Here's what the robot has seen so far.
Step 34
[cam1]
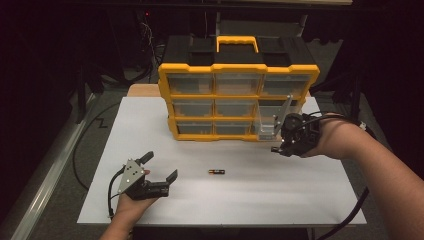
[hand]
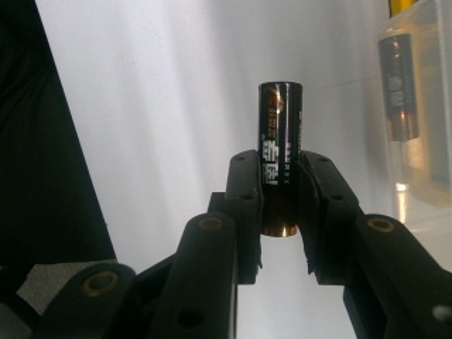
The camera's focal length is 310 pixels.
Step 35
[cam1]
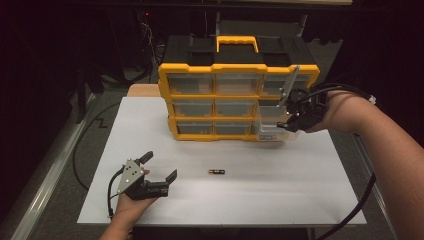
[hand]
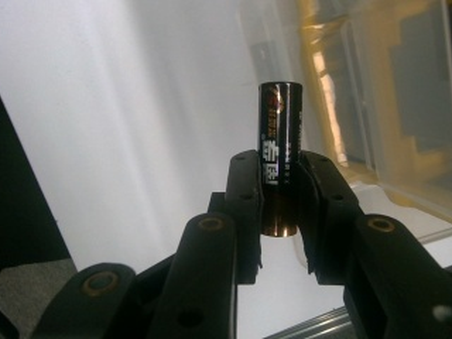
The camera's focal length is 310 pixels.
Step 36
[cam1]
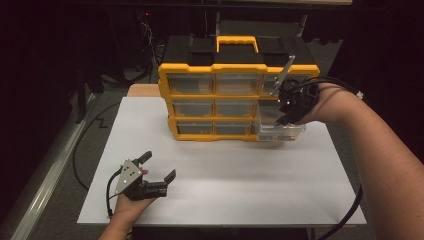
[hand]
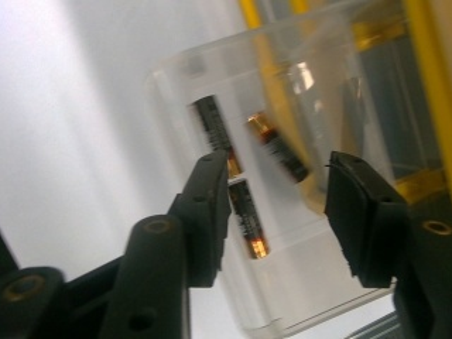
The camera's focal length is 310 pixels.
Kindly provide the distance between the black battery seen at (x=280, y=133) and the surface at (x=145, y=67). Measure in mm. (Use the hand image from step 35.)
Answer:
Approx. 229 mm
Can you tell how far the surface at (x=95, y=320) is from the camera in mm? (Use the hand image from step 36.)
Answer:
Approx. 67 mm
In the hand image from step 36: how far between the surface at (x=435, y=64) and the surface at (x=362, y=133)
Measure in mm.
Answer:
Approx. 99 mm
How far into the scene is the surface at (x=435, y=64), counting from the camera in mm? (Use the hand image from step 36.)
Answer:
Approx. 103 mm
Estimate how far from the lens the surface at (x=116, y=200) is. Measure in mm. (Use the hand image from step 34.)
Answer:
Approx. 277 mm
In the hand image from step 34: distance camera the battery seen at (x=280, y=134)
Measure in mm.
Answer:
Approx. 100 mm
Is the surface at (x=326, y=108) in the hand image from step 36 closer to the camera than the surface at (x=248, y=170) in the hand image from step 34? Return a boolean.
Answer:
False
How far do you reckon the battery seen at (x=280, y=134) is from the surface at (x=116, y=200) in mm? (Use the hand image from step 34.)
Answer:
Approx. 214 mm
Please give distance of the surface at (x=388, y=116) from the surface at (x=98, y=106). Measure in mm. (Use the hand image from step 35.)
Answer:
Approx. 248 mm
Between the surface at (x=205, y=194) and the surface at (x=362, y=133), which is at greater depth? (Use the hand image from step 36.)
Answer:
The surface at (x=362, y=133)
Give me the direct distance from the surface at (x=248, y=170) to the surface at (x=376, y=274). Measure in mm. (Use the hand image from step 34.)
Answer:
Approx. 49 mm
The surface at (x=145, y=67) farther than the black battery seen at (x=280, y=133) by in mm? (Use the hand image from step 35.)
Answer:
Approx. 193 mm
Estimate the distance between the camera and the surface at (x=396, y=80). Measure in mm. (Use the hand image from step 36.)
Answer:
Approx. 198 mm
